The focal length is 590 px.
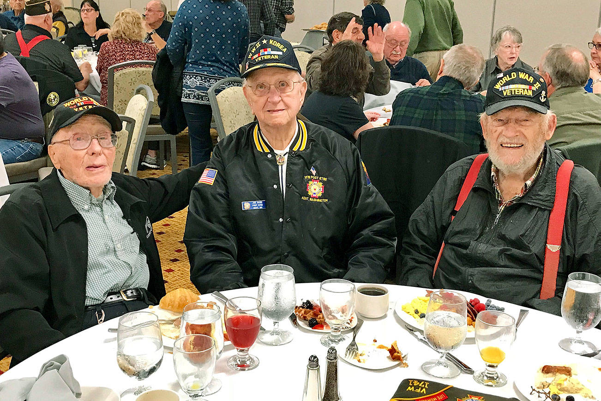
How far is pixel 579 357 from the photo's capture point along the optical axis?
1.34 m

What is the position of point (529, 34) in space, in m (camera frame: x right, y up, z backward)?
(3.04, 2.19, -7.76)

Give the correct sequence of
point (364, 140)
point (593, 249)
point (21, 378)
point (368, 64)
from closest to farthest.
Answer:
point (21, 378) → point (593, 249) → point (364, 140) → point (368, 64)

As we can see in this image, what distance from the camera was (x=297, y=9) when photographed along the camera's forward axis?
35.2 ft

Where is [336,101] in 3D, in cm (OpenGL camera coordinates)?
(22, 61, -363)

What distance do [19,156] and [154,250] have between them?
243 centimetres

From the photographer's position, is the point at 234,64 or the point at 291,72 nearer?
the point at 291,72

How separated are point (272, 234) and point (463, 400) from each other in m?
1.06

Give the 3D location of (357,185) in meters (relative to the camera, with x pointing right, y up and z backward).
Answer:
(0.21, 0.06, -2.19)

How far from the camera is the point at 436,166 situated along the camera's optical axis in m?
2.71

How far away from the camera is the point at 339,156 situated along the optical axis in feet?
7.20

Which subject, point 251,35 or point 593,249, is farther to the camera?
point 251,35

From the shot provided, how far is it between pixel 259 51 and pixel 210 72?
2.50 m

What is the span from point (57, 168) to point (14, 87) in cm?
241

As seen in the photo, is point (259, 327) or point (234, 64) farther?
point (234, 64)

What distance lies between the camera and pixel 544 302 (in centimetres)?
182

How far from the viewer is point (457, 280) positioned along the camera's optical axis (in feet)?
6.68

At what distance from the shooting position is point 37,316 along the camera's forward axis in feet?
5.53

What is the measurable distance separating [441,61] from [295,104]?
1687 mm

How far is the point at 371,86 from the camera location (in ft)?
16.0

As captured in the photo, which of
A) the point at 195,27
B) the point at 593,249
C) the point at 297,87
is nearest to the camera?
the point at 593,249

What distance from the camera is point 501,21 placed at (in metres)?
8.02

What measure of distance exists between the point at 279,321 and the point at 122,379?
1.27 feet
